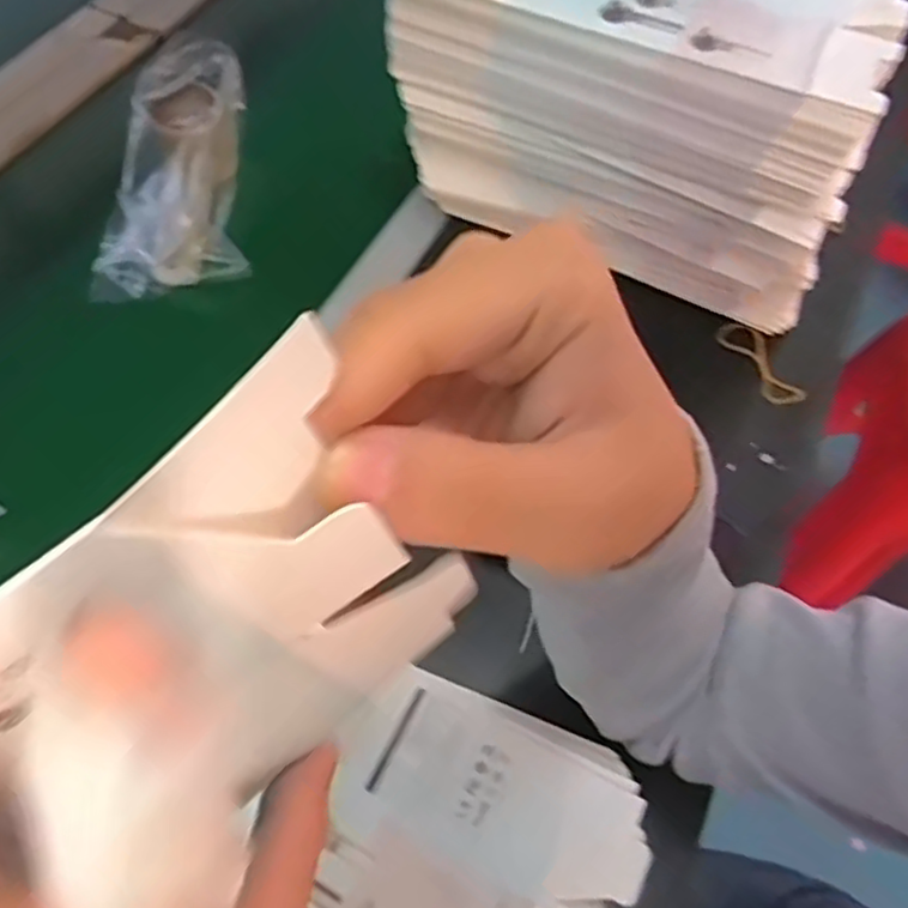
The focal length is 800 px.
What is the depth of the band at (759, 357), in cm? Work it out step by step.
Edge pixels: (728, 322), (795, 404)
Actual size ~ 7.2 cm
Apparent size = sqrt((795 - 728)**2 + (404 - 322)**2) = 106 px
Depth = focal length * actual size / apparent size = 800 * 7.2 / 106 = 54.3 cm
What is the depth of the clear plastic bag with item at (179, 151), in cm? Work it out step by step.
Edge pixels: (177, 36), (186, 285)
Actual size ~ 18.4 cm
Apparent size = sqrt((186 - 177)**2 + (285 - 36)**2) = 249 px
Depth = focal length * actual size / apparent size = 800 * 18.4 / 249 = 59.1 cm
